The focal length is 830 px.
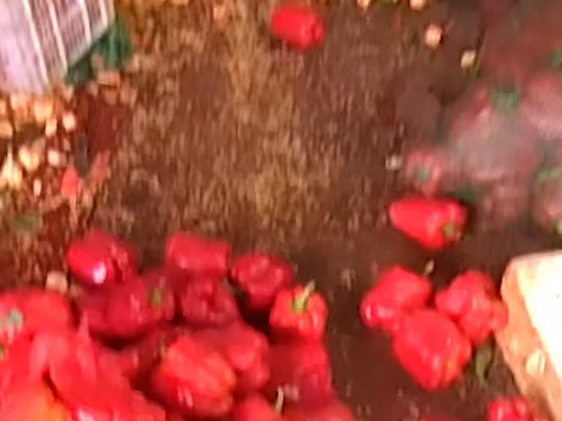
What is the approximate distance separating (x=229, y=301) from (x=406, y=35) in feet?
2.81

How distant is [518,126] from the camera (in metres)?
1.34

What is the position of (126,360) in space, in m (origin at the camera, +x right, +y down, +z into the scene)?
(-0.215, 0.209, 1.138)

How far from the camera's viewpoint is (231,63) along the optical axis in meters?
1.82

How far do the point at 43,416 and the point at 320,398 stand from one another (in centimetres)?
44.9

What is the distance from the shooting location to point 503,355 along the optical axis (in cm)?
126.8

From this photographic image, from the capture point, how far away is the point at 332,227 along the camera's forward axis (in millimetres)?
1502

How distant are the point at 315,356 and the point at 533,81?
0.55 m

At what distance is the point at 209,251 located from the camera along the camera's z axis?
1384 millimetres

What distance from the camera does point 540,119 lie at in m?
1.33

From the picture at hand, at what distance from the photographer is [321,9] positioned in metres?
1.92

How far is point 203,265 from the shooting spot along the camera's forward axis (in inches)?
51.86

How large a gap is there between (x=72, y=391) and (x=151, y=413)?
21.3cm

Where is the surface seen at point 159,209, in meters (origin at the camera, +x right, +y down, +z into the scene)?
(-0.223, 0.000, 1.520)

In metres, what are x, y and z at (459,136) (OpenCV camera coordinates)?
(0.284, -0.116, 1.376)

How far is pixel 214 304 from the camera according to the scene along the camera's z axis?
1.32m
